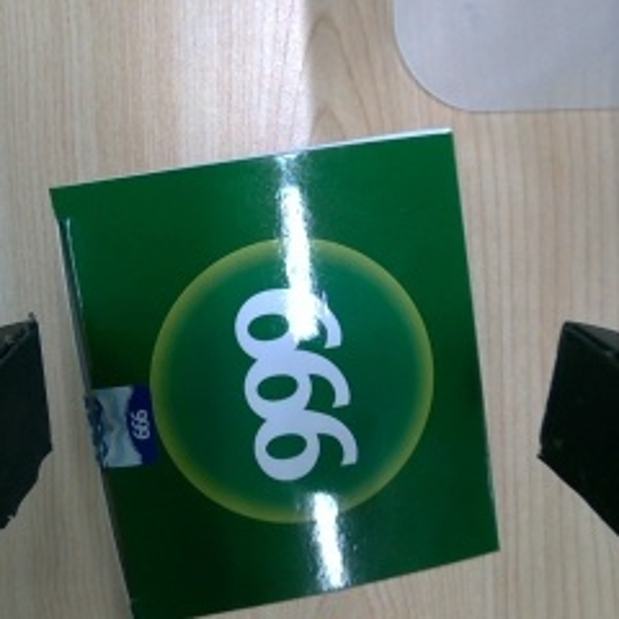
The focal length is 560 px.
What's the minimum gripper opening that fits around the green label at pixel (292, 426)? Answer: about 0.055 meters
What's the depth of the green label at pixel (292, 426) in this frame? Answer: about 0.110 meters
